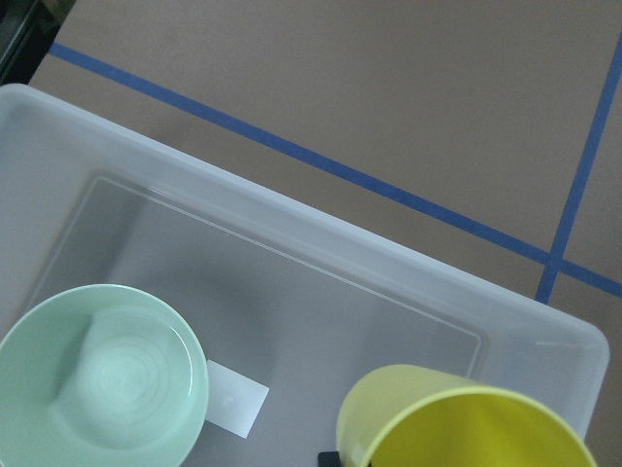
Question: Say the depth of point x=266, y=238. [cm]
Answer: 31.1 centimeters

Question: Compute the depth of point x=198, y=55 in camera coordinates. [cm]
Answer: 32.8 centimeters

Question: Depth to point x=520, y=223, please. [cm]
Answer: 32.8 centimeters

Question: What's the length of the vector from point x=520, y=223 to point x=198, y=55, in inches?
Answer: 10.4 inches

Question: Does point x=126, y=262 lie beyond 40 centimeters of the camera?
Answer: no

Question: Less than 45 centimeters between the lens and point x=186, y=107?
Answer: yes

